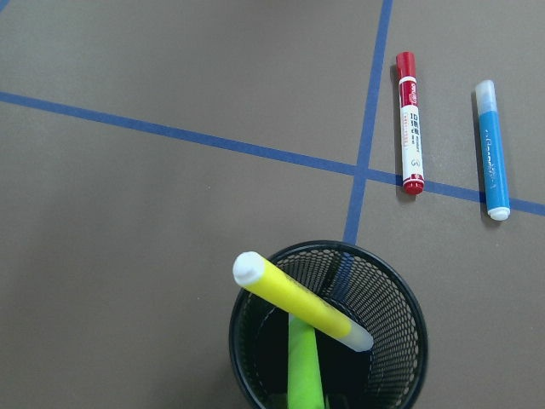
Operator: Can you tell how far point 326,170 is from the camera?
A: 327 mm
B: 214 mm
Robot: A
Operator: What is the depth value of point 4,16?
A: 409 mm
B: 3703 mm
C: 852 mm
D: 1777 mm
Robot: A
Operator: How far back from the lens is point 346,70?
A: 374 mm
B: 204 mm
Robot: A
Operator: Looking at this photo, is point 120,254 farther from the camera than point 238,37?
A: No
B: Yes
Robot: A
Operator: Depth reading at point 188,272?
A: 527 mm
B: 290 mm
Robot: B
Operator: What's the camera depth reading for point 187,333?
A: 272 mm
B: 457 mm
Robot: A
